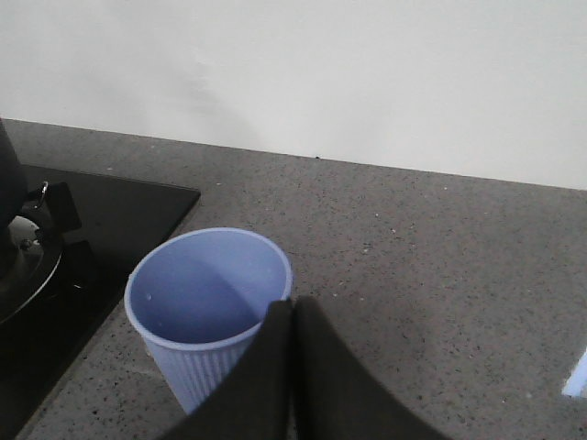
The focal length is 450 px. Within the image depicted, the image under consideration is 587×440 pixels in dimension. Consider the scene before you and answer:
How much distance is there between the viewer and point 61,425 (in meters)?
0.277

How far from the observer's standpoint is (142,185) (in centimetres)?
47.4

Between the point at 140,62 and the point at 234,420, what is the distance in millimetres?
519

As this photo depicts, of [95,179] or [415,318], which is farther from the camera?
[95,179]

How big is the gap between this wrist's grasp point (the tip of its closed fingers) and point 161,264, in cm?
14.8

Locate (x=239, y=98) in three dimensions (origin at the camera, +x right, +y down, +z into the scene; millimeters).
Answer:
(-64, -126, 504)

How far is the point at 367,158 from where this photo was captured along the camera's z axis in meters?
0.507

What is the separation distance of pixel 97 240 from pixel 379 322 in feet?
0.851

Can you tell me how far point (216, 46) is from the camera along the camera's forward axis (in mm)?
477

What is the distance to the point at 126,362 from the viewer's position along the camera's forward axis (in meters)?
0.312

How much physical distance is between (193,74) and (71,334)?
0.989 feet

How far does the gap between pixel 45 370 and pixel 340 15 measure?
37.9cm

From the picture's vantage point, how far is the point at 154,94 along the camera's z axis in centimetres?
53.2

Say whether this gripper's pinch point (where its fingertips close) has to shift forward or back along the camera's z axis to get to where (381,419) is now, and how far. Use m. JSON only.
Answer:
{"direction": "back", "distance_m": 0.053}

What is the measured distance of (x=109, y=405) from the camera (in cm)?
28.7

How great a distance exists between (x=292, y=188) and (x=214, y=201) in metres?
0.083

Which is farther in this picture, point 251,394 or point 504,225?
point 504,225

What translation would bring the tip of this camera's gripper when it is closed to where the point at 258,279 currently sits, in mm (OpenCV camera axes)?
(-23, 8, 144)

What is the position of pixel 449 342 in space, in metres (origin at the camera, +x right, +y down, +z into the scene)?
(0.109, 0.094, 0.321)

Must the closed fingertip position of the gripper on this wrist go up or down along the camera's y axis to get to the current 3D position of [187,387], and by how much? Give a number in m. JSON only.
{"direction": "down", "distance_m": 0.055}

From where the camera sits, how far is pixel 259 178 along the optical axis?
1.616 feet

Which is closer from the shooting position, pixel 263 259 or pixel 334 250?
pixel 263 259

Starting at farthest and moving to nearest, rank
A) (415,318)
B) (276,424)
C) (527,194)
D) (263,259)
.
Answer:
1. (527,194)
2. (415,318)
3. (263,259)
4. (276,424)

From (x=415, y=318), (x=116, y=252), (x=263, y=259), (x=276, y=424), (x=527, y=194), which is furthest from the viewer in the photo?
(x=527, y=194)

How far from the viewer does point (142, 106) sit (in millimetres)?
547

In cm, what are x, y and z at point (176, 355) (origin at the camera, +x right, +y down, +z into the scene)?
(-5.3, 6.4, 19.9)

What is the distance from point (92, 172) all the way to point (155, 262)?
315mm
